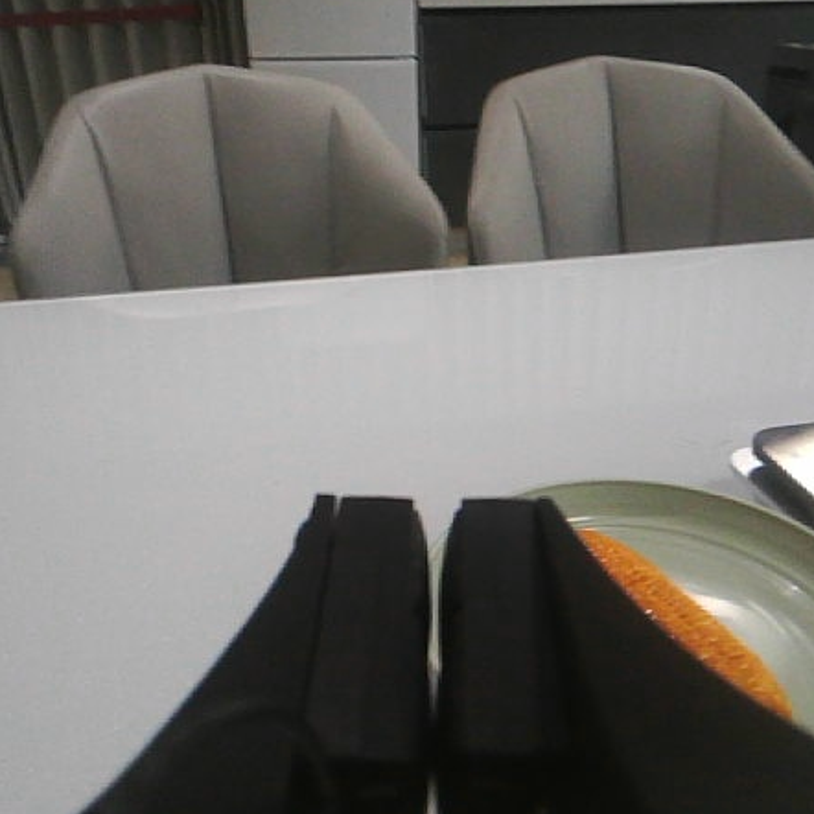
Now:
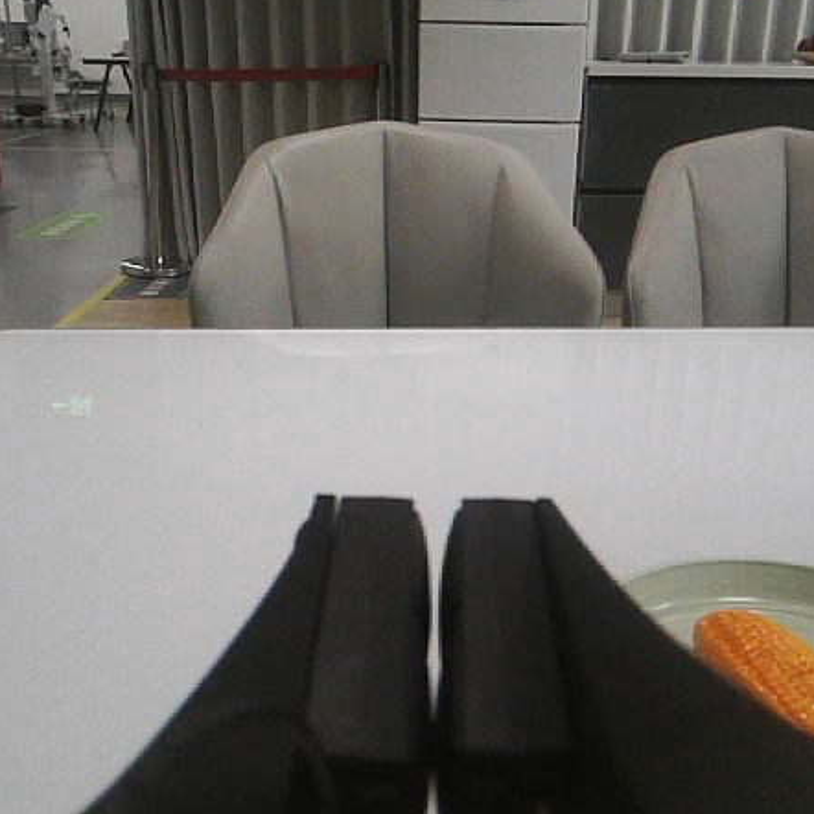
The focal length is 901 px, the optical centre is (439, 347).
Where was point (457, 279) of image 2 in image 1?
[300, 227]
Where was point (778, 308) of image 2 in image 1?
[612, 235]
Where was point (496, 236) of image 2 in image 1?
[335, 181]
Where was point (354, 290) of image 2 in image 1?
[192, 246]
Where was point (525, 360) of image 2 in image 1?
[372, 306]
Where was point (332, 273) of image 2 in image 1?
[167, 230]
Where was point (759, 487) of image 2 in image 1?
[597, 410]
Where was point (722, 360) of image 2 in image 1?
[560, 290]
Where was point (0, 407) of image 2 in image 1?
out of view
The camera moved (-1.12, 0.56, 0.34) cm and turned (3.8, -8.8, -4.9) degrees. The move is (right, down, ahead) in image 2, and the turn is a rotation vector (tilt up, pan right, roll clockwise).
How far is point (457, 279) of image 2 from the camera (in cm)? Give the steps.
In image 1: (300, 227)
Lens distortion: small
With the camera's turn undone = (300, 227) rotated by (-3.8, 8.8, 4.9) degrees = (448, 283)
Parallax in x = 448 - 457 = -9 px, too small to triangulate
Depth by eye: about 113.9 cm
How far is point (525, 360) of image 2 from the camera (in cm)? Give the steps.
In image 1: (372, 306)
Lens distortion: small
With the camera's turn undone = (372, 306) rotated by (-3.8, 8.8, 4.9) degrees = (512, 366)
Parallax in x = 512 - 525 = -13 px
Pixels from centre = 512 - 439 = 73 px
Depth = (focal length * move right - pixels from centre * move ahead) / parallax = (901 * (-1.12) - 73 * 0.34) / (-13) = (-1009.12 - 24.82) / (-13) = -1033.94 / (-13) = 79.5 cm
